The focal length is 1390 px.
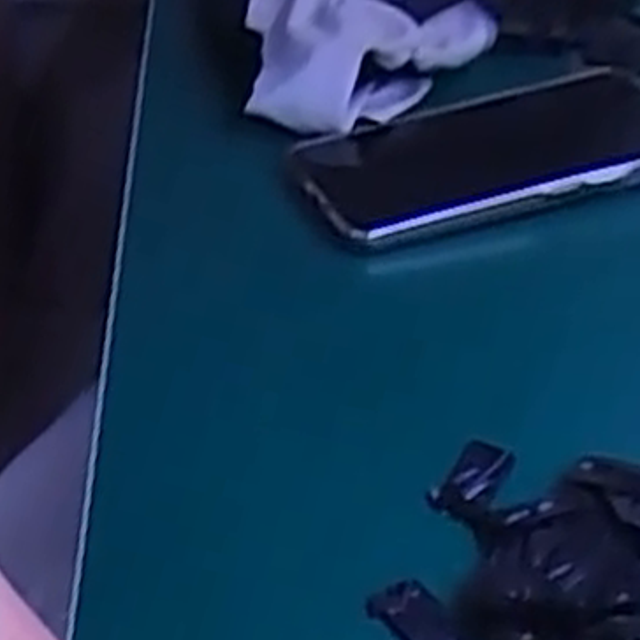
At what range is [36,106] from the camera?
107.9cm

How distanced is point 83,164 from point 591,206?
55.1 centimetres

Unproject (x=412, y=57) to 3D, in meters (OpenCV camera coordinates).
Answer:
(0.038, -0.112, 0.622)

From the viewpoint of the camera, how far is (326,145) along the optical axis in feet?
2.022

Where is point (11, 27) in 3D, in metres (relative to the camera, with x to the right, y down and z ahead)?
(-0.229, -0.216, 1.042)

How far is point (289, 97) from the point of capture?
0.611 meters

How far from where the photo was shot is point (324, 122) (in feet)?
1.998

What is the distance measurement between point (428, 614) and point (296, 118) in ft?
0.902

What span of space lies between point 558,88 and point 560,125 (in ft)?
0.064

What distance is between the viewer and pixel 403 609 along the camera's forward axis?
1.346 feet

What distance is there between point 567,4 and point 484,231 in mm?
173

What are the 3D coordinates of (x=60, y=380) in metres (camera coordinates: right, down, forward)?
(-0.218, 0.050, 1.158)

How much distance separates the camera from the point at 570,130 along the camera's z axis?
0.644m

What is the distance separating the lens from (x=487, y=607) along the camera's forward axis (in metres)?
0.402

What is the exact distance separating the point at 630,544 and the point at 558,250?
176 mm

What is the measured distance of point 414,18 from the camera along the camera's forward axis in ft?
2.080

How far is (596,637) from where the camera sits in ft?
1.260
